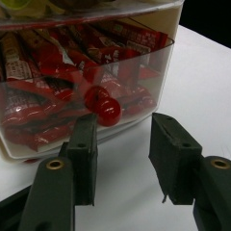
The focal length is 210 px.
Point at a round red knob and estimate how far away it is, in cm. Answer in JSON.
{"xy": [108, 111], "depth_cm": 10.1}
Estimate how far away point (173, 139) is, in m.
0.08
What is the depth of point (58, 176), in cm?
6.3
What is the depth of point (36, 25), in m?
0.09
